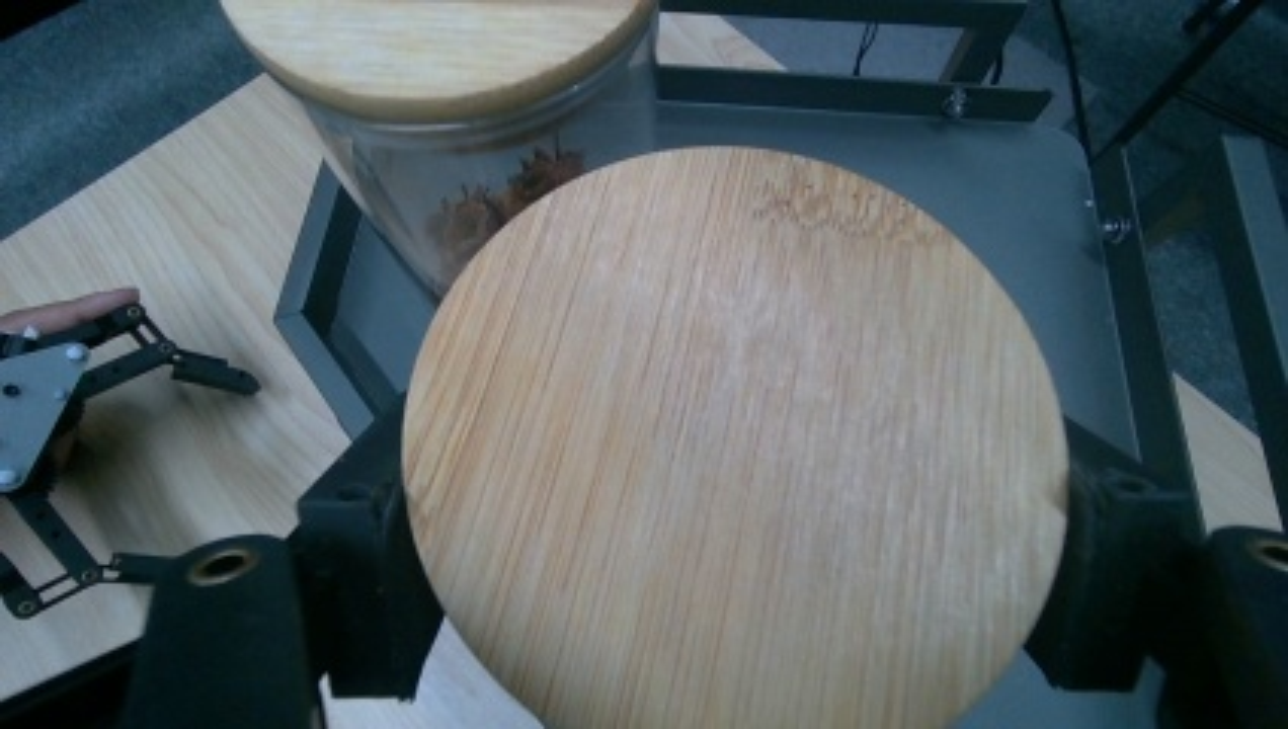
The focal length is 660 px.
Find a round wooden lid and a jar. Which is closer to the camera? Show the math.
Round wooden lid: at (736, 460), depth ≈ 6.1 cm
Jar: at (475, 98), depth ≈ 8.7 cm
Depths: 6.1 < 8.7
Closer: round wooden lid
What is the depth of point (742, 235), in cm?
6.9
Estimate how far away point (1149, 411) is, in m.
0.223
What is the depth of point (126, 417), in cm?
37.2
